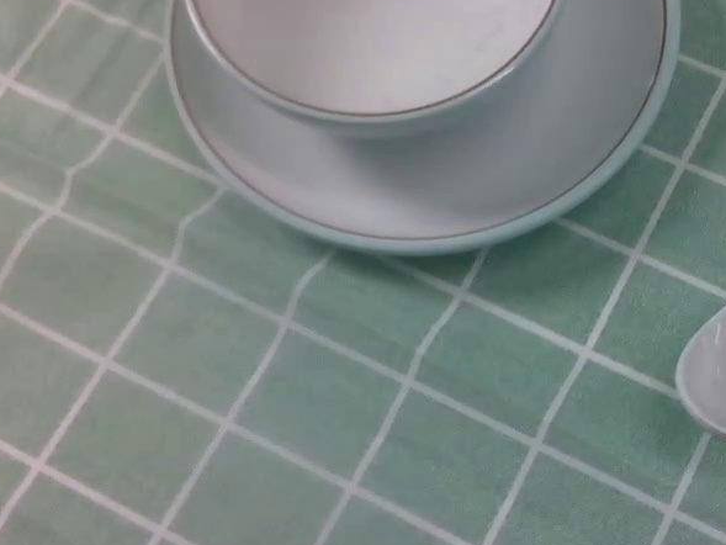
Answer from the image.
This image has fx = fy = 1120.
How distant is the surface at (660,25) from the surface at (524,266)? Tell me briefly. approx 9.9 centimeters
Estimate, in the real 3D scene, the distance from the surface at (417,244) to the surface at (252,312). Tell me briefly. Roughly 6.4 centimeters.
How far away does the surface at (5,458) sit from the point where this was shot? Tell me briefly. The depth is 39.0 centimeters.
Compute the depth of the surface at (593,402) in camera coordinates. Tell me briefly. 36.0 centimeters or so.
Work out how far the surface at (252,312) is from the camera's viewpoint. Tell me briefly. 39.4 centimeters from the camera.
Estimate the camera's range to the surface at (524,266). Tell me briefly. 38.2 centimeters, roughly.
